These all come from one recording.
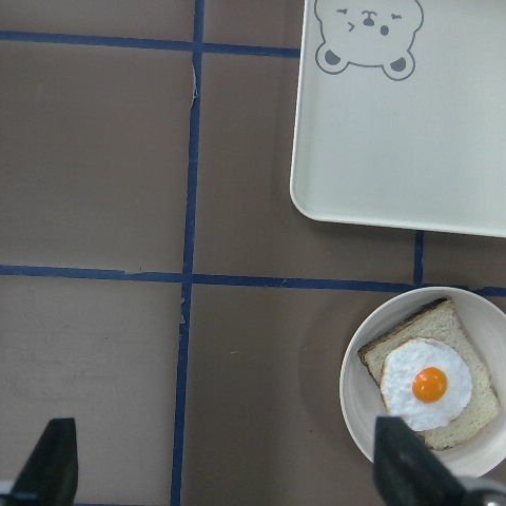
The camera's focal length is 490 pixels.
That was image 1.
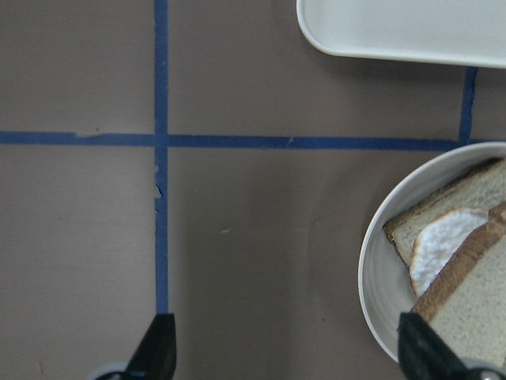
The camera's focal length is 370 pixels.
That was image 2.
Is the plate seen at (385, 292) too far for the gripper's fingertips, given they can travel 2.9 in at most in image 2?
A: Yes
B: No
A
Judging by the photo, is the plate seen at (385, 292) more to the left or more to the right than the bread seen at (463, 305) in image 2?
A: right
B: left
B
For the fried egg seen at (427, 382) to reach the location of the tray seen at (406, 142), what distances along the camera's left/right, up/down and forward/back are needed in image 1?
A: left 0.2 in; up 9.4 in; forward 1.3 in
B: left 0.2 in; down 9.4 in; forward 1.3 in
A
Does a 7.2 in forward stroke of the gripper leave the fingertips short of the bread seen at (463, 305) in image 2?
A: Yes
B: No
B
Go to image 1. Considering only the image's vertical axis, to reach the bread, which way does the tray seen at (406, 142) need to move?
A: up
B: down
B
